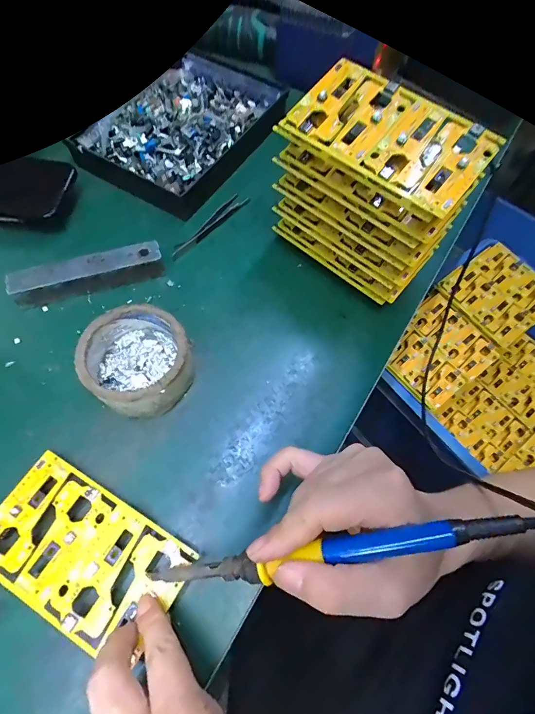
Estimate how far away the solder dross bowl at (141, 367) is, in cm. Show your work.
Edge pixels: (74, 360), (193, 360)
Actual span across the view ≈ 10.1 cm
Span in the image = 193 - 74 = 119 px
Focal length ≈ 370 px
Distance = focal length * actual span / span in the image = 370 * 10.1 / 119 = 31.4 cm
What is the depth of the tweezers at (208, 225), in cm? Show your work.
Edge pixels: (172, 258), (247, 198)
Actual span across the view ≈ 10.6 cm
Span in the image = sqrt((247 - 172)^2 + (258 - 198)^2) = 96 px
Distance = focal length * actual span / span in the image = 370 * 10.6 / 96 = 40.9 cm
